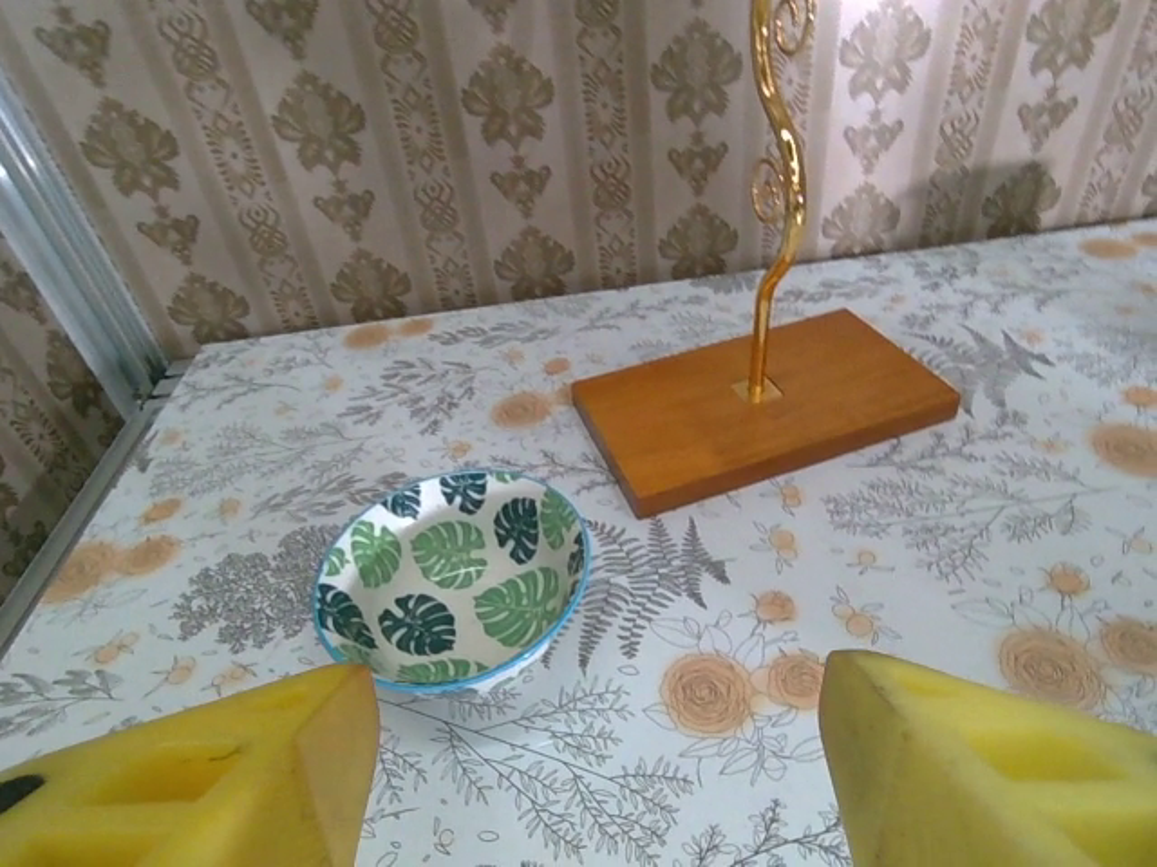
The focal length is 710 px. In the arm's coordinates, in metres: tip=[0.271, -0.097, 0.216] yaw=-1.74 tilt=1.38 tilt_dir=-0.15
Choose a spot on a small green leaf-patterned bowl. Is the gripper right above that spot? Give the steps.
Small green leaf-patterned bowl: pixel (454, 578)
Where the gripper would land: below the image
Gap right in the image ~ -0.086 m
Gap up in the image ~ 0.188 m
Image right, in the arm's axes = (cos(yaw), sin(yaw)) = (cos(-1.74), sin(-1.74)) = (-0.168, -0.986)
Image up, in the arm's axes = (-sin(yaw), cos(yaw)) = (0.986, -0.168)
Move = gap right * image right + gap up * image up = -0.086 * (-0.168, -0.986) + 0.188 * (0.986, -0.168) = (0.200, 0.053) m
New position = tip + move = (0.271, -0.097) + (0.200, 0.053) = (0.471, -0.044) m
Length of the move = sqrt(0.200**2 + 0.053**2) = 0.207 m
Lined up (within 0.02 m)? 0.207 >= 0.02, so no
